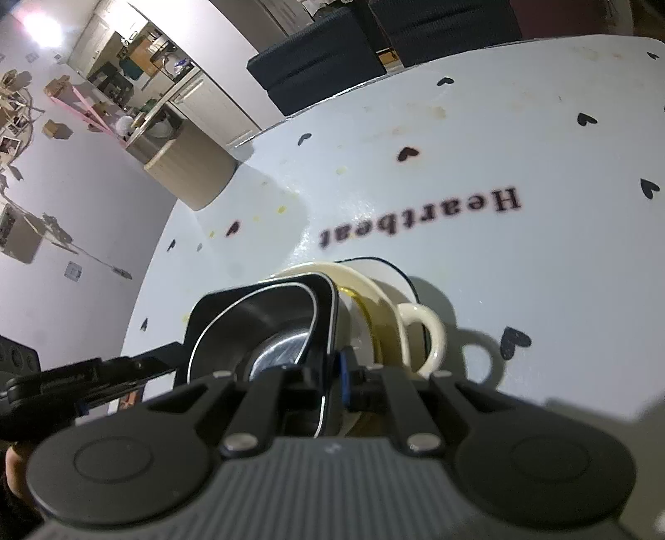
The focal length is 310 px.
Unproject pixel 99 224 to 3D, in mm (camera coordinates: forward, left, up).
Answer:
(852, 866, 210)

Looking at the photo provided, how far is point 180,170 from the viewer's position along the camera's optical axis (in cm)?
47.8

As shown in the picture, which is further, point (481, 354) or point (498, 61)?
point (498, 61)

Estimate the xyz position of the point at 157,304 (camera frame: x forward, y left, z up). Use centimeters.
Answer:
(51.4, 34.6, -4.2)

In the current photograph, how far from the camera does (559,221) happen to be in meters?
0.205

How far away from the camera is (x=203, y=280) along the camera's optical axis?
0.445 meters

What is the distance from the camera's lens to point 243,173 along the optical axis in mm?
543

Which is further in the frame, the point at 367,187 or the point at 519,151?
the point at 367,187

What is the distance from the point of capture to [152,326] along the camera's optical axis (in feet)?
1.612

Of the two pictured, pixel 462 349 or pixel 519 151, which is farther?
pixel 519 151

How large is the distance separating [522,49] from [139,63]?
3.075m

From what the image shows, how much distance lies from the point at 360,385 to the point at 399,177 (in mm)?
278

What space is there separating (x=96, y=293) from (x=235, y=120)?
181.1 cm

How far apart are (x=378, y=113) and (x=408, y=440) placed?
44.9 cm

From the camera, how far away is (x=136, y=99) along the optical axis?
2.203 meters

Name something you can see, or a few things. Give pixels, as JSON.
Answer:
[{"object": "round handle", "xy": [437, 334]}, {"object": "white plate", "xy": [395, 274]}, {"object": "cream cup", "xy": [373, 298]}]

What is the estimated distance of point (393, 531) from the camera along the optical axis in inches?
1.53

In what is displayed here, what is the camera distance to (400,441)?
0.195ft
